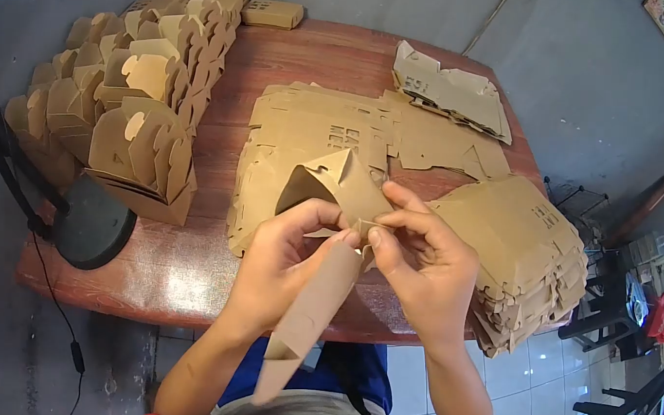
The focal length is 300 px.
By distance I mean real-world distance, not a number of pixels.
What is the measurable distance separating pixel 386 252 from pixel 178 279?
0.30m

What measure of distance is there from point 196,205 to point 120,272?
0.15m

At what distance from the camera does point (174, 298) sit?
347mm

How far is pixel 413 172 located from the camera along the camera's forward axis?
1.670 feet

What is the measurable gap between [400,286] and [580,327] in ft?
5.60

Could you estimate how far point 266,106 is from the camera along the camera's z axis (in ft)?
1.65

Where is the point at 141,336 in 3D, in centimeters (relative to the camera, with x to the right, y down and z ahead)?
(-65.9, 41.6, 79.4)

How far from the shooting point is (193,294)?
35.5cm

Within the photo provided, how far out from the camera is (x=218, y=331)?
0.21 metres

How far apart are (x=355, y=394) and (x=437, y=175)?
410 mm

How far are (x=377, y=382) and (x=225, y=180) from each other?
1.483ft

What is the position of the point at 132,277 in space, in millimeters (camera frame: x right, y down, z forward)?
(-282, 90, 344)

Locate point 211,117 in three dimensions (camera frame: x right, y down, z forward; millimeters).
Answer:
(-221, -168, 503)

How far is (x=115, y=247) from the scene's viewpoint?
34.4 cm

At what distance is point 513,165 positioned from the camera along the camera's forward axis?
0.57m

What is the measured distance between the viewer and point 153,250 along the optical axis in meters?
0.37

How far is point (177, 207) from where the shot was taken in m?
0.35
